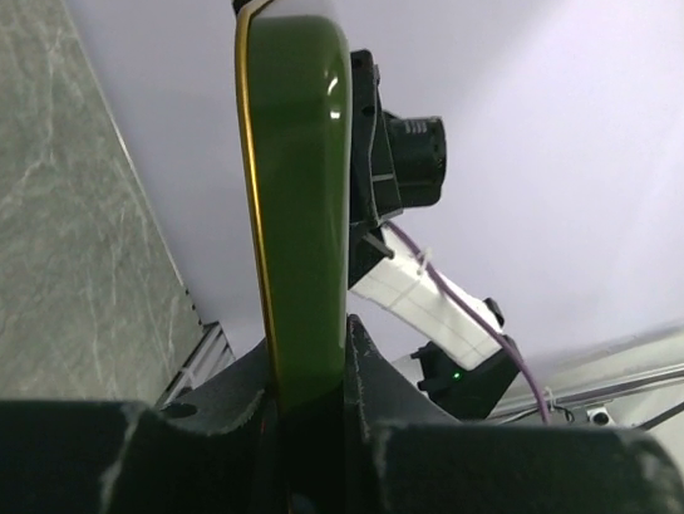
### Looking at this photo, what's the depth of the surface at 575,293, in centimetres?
Maybe 90.4 centimetres.

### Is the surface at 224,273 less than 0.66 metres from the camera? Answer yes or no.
No

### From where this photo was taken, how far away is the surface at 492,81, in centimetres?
About 77.8 centimetres.

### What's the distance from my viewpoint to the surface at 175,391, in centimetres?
It's about 68.6 centimetres away.

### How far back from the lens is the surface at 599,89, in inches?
Roughly 30.8 inches from the viewpoint.

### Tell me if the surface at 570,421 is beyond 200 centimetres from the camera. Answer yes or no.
No

